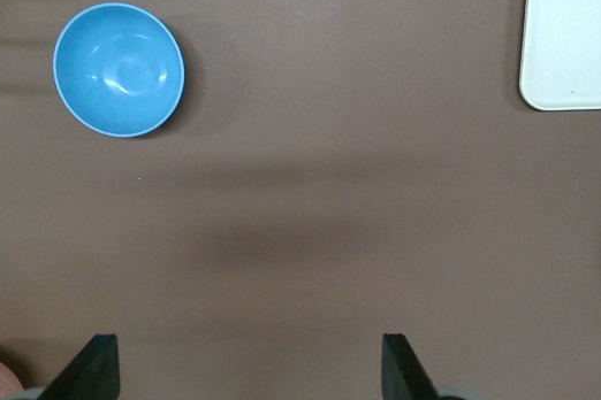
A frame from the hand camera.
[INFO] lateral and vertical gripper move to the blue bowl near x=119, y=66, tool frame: Left by 16.9 centimetres, up by 15.4 centimetres.
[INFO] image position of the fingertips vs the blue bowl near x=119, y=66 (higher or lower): Lower.
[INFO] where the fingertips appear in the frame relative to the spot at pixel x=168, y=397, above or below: Above.
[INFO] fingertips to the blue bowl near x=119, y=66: 41.3 centimetres.
